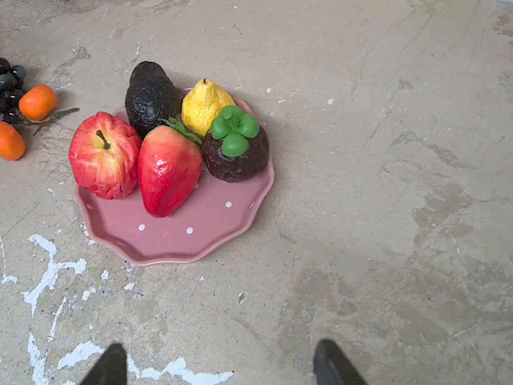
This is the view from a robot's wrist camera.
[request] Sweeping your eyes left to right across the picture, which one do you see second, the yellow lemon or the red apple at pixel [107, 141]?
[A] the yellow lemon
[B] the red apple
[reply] A
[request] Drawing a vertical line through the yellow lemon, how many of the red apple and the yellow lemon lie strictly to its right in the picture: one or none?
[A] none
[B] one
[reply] A
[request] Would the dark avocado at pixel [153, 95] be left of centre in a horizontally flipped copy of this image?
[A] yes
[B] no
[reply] B
